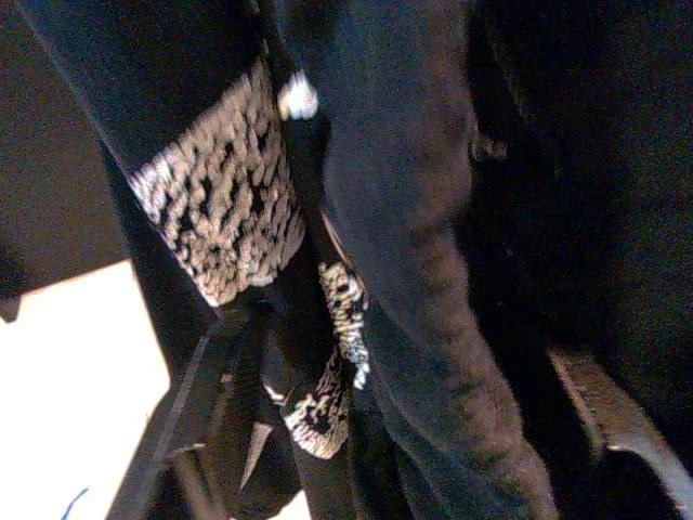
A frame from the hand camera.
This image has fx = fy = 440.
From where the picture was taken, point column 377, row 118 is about 6.1 cm away.
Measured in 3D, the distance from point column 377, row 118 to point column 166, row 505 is 6.2 cm.
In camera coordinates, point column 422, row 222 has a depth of 6.0 cm.
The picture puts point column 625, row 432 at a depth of 6.3 cm.
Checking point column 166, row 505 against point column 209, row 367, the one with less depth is point column 166, row 505.
